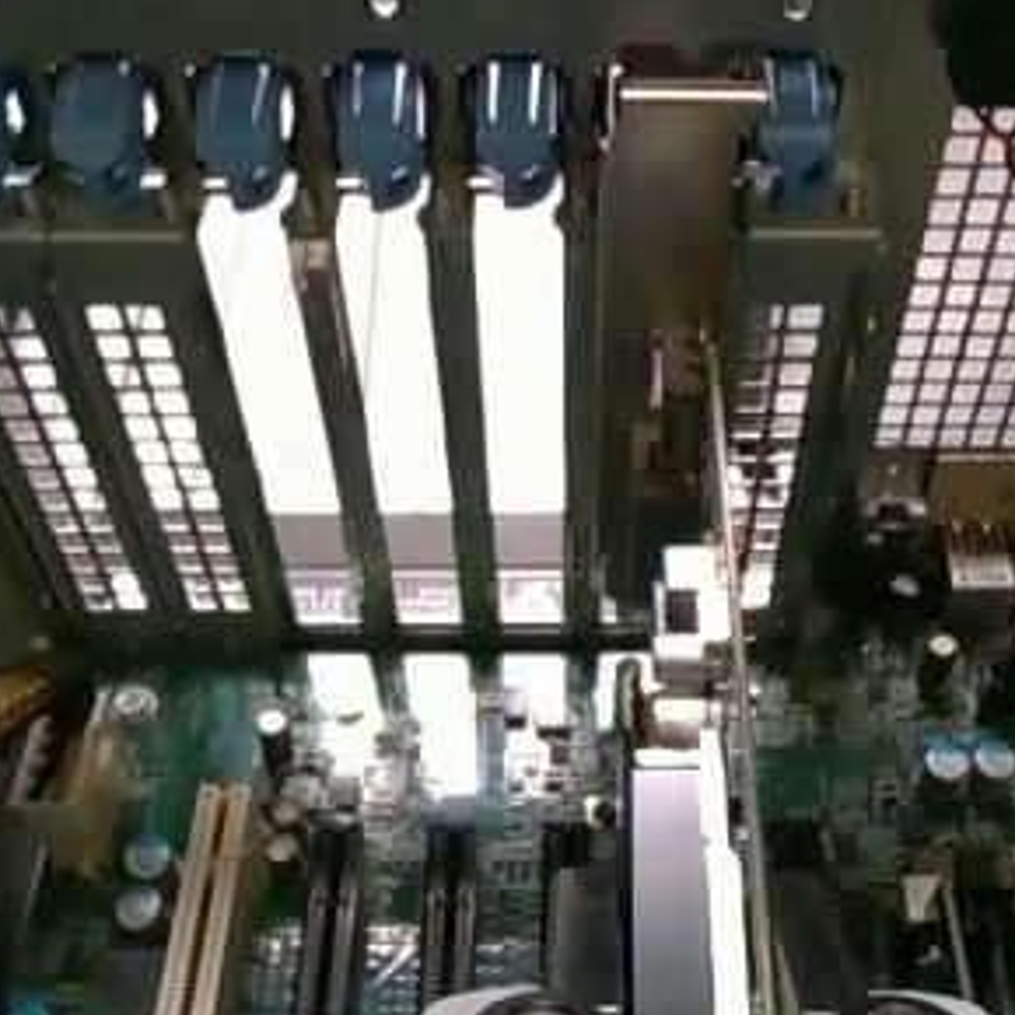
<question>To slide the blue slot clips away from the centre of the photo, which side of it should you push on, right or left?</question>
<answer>Right.</answer>
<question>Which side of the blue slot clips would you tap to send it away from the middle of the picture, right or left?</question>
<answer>Right.</answer>
